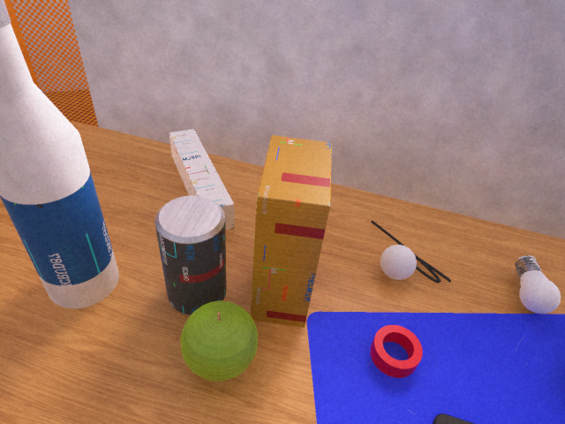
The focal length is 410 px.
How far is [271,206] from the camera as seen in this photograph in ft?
1.12

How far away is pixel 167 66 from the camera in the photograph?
683 millimetres

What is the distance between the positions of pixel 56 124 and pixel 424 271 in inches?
17.26

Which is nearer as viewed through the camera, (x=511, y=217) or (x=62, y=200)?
(x=62, y=200)

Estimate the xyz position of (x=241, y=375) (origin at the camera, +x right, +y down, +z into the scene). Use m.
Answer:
(-0.040, 0.161, 0.409)

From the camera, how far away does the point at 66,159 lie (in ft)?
1.13

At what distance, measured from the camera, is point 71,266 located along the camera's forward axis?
1.333ft

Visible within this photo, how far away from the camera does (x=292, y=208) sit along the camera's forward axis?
13.43 inches

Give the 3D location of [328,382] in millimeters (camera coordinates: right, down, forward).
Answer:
(46, 169, 411)

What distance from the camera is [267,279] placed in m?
0.41

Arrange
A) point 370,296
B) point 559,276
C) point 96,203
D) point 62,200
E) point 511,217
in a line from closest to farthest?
point 62,200, point 96,203, point 370,296, point 559,276, point 511,217

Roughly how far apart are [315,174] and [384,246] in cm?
23.5

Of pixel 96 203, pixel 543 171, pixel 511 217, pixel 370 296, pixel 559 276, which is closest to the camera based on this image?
pixel 96 203

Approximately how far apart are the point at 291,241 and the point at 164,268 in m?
0.14

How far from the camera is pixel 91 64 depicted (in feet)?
2.37

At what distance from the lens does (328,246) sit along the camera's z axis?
548 millimetres

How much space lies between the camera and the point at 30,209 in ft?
1.16

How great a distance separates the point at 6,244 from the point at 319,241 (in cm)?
39.6

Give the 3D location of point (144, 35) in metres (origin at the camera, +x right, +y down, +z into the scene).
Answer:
(-0.220, -0.280, 0.659)

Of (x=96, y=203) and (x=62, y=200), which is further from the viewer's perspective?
(x=96, y=203)

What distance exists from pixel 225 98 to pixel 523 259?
0.50m

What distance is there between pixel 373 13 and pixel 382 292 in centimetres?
36.1
